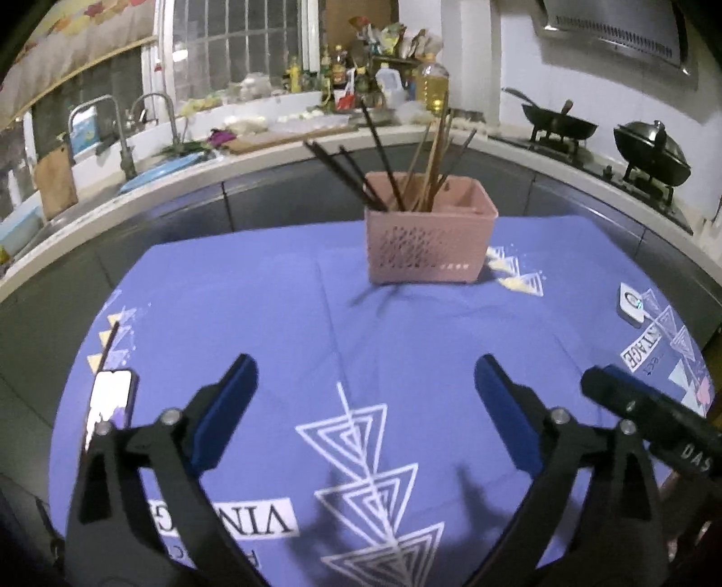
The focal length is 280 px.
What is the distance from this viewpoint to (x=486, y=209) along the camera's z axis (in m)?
0.33

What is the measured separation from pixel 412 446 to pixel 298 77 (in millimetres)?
1324

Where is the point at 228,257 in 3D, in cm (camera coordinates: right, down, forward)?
(-22.7, -4.9, 42.1)

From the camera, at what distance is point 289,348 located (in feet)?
0.93

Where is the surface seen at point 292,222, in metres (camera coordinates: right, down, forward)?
(-0.201, -0.175, 0.732)

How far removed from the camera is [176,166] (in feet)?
1.88

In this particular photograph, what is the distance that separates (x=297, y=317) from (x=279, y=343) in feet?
0.14

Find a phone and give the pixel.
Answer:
(111, 402)

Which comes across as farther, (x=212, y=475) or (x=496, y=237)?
(x=496, y=237)

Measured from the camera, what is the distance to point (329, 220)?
2.619 feet

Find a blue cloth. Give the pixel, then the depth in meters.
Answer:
[406,343], 0.290 meters

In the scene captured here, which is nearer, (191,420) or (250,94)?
(191,420)

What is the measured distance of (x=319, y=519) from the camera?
15.8 cm

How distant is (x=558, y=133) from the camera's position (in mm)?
663

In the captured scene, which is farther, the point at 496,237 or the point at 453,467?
the point at 496,237

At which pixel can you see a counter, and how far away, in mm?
(275, 155), 602 mm

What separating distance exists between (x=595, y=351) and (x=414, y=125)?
37.82 inches

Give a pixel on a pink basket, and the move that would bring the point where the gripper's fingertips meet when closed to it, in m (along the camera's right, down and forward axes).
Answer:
(431, 235), offset (0.077, -0.094, 0.186)

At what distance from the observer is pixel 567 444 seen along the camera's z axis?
0.05 metres

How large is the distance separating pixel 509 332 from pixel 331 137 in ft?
2.17

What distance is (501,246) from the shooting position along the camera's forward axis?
45.1 cm
